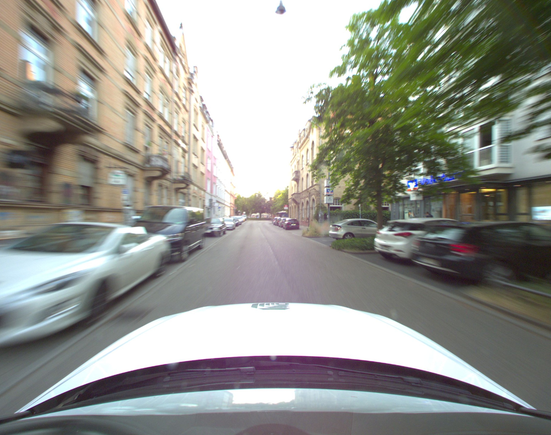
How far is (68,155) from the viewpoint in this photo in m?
8.58

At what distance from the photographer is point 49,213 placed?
7.83 m

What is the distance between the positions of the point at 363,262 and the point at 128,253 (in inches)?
271

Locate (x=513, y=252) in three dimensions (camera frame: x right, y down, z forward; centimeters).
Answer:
(503, 72, 509)

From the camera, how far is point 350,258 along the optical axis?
8.56m

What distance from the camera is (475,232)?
5.26 metres

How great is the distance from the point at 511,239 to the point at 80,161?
1436 cm

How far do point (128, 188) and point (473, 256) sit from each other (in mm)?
15466

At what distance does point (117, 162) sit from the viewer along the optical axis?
1177 centimetres

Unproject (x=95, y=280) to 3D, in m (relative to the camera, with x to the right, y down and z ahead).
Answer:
(-2.54, 0.88, 3.15)

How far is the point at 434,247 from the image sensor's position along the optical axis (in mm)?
5604

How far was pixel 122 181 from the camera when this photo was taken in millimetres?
11025

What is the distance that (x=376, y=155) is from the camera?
945 cm

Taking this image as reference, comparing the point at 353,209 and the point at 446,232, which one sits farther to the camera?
the point at 353,209

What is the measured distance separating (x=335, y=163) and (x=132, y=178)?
1202cm

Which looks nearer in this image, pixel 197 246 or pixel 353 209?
pixel 197 246

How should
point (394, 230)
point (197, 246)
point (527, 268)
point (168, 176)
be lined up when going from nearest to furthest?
1. point (527, 268)
2. point (394, 230)
3. point (197, 246)
4. point (168, 176)

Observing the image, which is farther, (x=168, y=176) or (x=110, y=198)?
(x=168, y=176)

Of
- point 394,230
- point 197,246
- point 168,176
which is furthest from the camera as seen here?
point 168,176

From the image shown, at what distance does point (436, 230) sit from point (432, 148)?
5.18 metres

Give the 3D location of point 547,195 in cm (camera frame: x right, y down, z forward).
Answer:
(1207, -99, 1071)

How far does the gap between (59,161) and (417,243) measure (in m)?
12.3

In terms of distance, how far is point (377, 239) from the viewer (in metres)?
8.77
